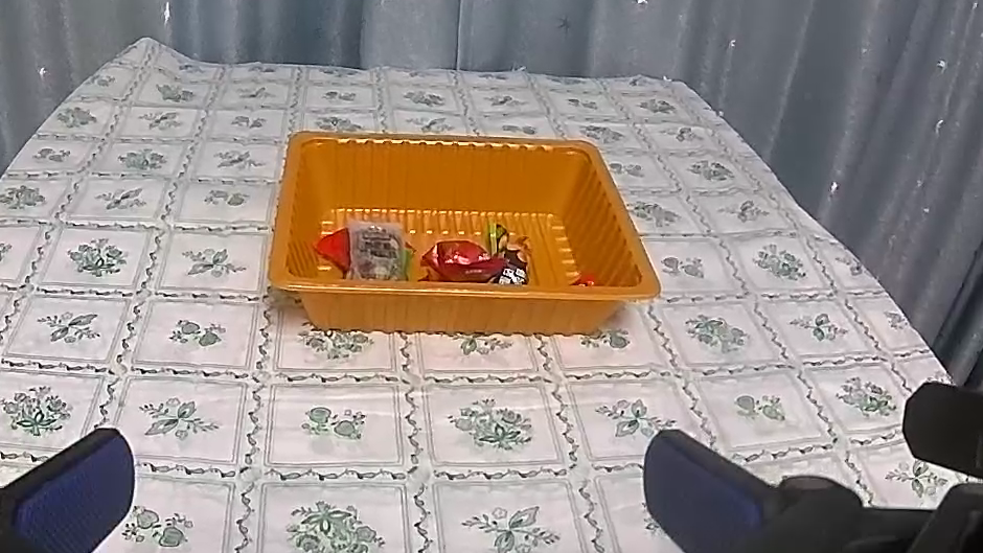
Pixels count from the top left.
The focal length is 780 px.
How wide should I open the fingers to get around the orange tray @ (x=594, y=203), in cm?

Close to 27.7 cm.

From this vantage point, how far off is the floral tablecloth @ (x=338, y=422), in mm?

494 mm, roughly.

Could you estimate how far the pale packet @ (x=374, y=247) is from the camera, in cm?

It's 59.0 cm away.

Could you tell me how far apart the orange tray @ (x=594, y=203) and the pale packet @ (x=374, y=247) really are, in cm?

I'd say 19.5 cm.

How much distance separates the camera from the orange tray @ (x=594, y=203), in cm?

It's 64.3 cm away.

